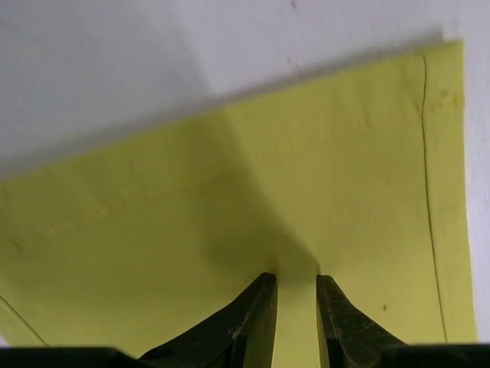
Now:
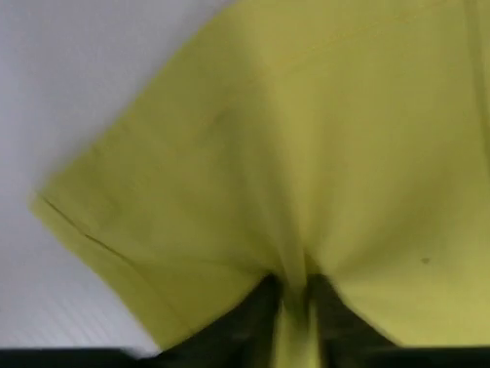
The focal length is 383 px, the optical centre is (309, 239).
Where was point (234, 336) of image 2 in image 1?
on the gripper
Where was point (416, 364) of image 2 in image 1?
on the gripper
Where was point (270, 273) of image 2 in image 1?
moved
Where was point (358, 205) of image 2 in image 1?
[380, 236]
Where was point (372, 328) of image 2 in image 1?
on the gripper
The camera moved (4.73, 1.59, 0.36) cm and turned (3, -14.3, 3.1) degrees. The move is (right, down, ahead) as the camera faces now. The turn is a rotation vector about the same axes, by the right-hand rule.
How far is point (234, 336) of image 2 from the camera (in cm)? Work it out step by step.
Same point in image 1: it moves with the camera, so can't triangulate
Depth: about 8.5 cm
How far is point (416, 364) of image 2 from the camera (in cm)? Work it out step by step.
Same point in image 1: it moves with the camera, so can't triangulate
Depth: about 3.3 cm
